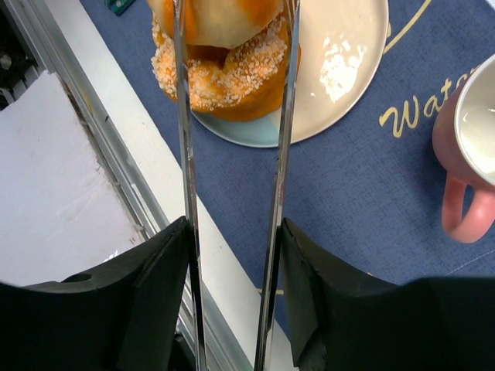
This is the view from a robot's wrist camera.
If this photo were flipped top to bottom, would the pink mug appear to the left or right of the sugar-topped bun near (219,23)? Return JSON. Answer: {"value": "right"}
Filling the blank in 'the pink mug is to the ___ of the sugar-topped bun', which word makes it true, right or left? Return JSON. Answer: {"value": "right"}
Trimming the image from the bottom edge upward, which of the sugar-topped bun or the pink mug stays visible longer? Return JSON. Answer: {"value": "the sugar-topped bun"}
In image coordinates where y increases downward, which object has the bigger y value: the sugar-topped bun or the pink mug? Return JSON. Answer: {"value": "the pink mug"}
